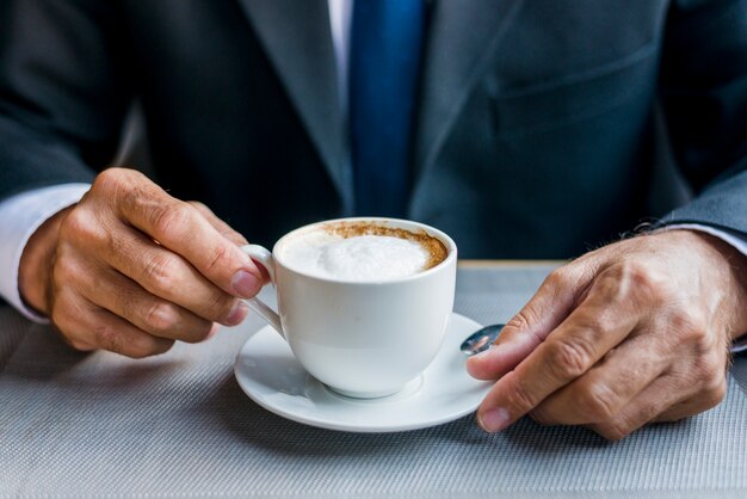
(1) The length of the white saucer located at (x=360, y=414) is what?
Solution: 0.138 m
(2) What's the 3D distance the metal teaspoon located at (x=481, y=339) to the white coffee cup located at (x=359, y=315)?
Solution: 0.122 m
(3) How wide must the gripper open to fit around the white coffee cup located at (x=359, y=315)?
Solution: 0.094 m
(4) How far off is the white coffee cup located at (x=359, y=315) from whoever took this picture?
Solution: 0.616 m
